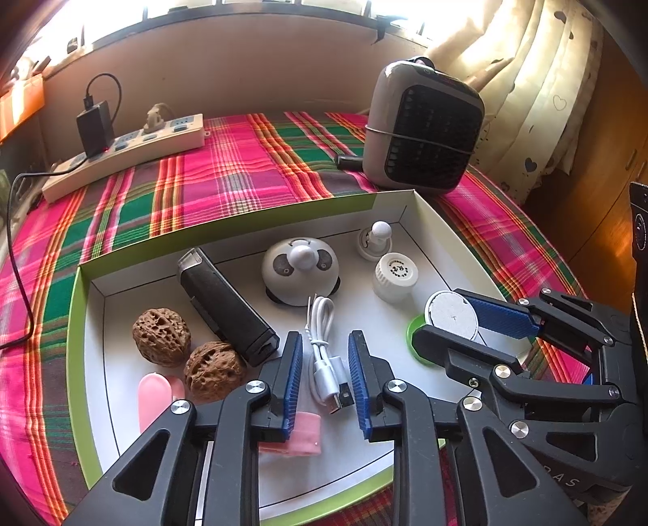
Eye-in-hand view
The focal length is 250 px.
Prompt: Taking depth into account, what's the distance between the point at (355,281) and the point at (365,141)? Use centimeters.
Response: Straight line: 13.8 cm.

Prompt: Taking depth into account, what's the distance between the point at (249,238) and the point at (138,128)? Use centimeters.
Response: Straight line: 41.5 cm.

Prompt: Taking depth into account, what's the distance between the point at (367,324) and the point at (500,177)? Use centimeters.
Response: Straight line: 79.4 cm.

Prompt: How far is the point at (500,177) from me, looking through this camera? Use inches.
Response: Roughly 24.0 in.

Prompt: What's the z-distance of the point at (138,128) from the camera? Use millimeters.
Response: That's 303 mm.

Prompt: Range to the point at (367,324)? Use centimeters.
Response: Maybe 14.3 cm.

